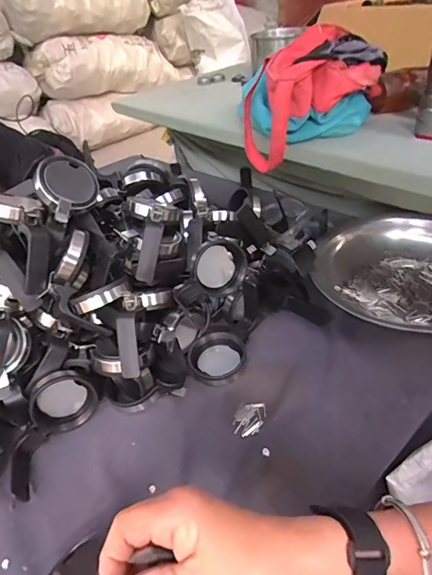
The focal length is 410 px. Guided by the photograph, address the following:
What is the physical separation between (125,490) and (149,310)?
190 millimetres

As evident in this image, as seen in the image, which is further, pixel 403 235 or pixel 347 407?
pixel 403 235

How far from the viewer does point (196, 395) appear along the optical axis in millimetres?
490

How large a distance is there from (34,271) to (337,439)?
0.368m

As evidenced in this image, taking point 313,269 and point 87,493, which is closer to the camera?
point 87,493

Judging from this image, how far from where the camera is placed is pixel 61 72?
2.190 m

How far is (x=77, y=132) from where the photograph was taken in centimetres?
234.8

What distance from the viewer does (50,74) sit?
7.214 feet

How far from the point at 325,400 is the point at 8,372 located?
0.349m

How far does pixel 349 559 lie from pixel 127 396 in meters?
0.324

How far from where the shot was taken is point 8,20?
80.50 inches

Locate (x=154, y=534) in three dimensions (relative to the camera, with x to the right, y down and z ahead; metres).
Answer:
(-0.036, 0.145, 0.241)

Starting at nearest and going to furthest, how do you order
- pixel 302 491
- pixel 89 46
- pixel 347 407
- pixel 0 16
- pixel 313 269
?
pixel 302 491, pixel 347 407, pixel 313 269, pixel 0 16, pixel 89 46

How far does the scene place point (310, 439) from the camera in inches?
16.97

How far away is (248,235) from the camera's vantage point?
1.798ft

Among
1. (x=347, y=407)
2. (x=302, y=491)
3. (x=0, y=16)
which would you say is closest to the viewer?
(x=302, y=491)

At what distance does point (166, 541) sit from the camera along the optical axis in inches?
9.49

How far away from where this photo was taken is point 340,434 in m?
0.434

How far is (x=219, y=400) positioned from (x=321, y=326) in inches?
6.76

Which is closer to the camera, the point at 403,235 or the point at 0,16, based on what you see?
the point at 403,235

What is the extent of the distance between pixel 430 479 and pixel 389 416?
4.84 inches

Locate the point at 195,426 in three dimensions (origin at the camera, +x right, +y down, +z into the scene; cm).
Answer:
(-2.3, 15.6, 46.0)

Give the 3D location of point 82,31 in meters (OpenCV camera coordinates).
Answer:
(-0.720, -1.377, 2.211)
